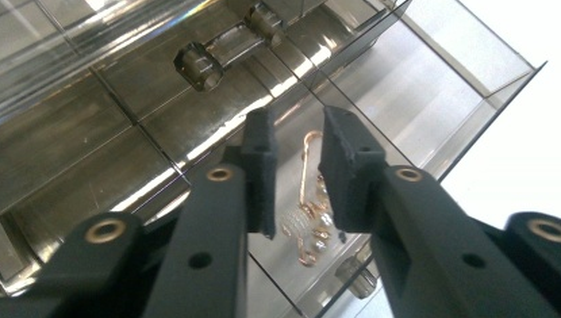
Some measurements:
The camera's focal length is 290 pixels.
### What's the depth of the spot at pixel (149, 61) in this frame?
(A) 30.9cm
(B) 18.6cm
B

### How far from the camera would you say the spot at pixel (169, 176) is?
(A) 16.0cm
(B) 34.2cm
A

### which is nearer, the spot at pixel (38, 141) or the spot at pixel (272, 25)
(A) the spot at pixel (272, 25)
(B) the spot at pixel (38, 141)
A

### need distance the spot at pixel (149, 61) to the spot at pixel (38, 141)
(A) 4.4cm
(B) 7.7cm
(C) 23.2cm
(D) 13.4cm
B

